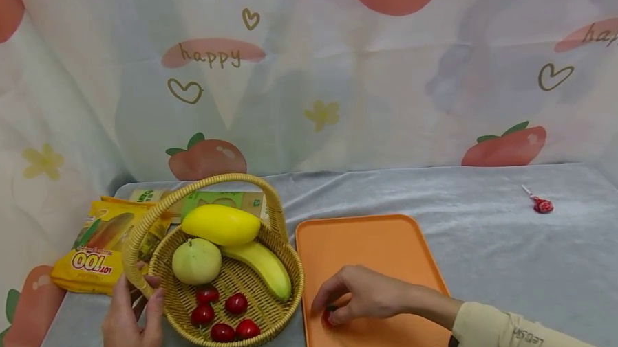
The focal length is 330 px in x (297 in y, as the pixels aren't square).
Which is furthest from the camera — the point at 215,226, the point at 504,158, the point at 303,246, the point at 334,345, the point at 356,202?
the point at 504,158

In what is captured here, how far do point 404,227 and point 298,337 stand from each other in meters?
0.273

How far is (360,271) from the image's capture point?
409 mm

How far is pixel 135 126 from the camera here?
23.73 inches

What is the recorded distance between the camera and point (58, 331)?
445mm

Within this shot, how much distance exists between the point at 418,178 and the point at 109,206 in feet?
1.922

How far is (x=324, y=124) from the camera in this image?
0.614m

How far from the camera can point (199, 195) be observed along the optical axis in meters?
0.627

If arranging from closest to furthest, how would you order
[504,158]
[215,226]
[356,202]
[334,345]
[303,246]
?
[334,345] < [215,226] < [303,246] < [356,202] < [504,158]

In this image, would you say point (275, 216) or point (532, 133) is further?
point (532, 133)

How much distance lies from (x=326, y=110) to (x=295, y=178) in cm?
18.4

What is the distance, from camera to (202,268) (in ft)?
1.512

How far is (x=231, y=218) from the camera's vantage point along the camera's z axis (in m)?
0.495

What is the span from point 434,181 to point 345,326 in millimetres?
381

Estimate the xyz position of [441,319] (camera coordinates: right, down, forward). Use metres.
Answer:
(0.140, 0.174, 0.355)

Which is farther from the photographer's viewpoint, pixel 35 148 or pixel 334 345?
pixel 35 148

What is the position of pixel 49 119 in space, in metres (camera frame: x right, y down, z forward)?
(-0.418, -0.097, 0.514)

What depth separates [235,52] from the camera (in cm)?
50.4

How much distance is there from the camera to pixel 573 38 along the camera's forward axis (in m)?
0.535

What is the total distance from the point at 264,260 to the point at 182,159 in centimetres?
30.2

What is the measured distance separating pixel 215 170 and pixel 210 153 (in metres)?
0.042

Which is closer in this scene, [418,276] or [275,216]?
[275,216]

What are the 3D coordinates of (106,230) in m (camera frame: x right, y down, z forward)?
(-0.325, 0.102, 0.506)
